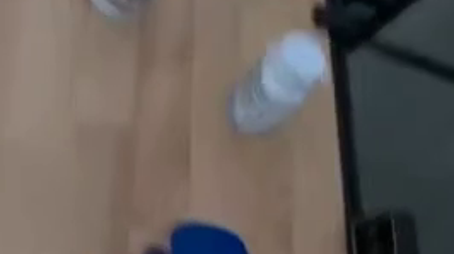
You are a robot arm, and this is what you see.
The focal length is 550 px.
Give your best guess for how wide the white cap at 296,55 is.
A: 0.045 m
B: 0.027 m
A

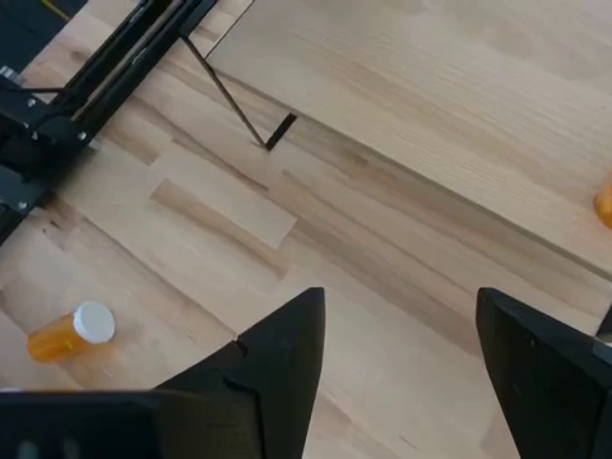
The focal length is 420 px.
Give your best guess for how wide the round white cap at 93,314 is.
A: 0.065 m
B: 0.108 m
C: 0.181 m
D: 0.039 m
D

